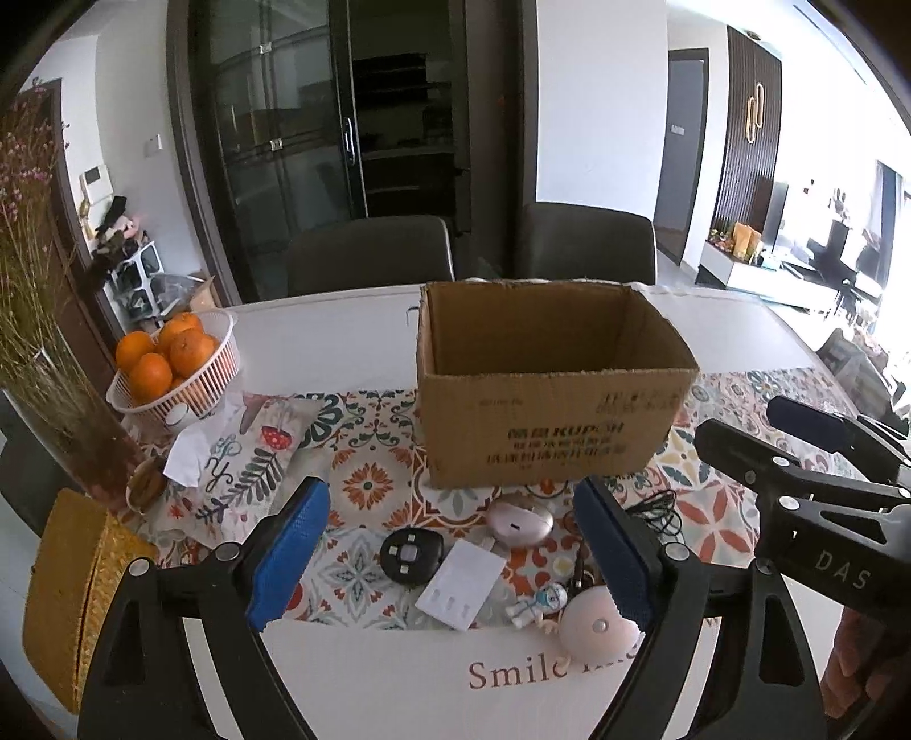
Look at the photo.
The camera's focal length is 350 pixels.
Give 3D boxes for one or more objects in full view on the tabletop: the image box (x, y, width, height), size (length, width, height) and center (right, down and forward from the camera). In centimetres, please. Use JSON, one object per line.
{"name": "small toy figurine", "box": [505, 583, 63, 46], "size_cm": [4.8, 2.6, 2.8], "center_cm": [6.8, 19.4, 23.3]}
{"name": "brown cardboard box", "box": [417, 281, 281, 207], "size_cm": [24.4, 15.5, 15.5], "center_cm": [9.3, 1.5, 33.9]}
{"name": "pink oval device", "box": [486, 493, 68, 56], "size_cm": [5.6, 4.8, 3.1], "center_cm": [5.7, 14.0, 29.3]}

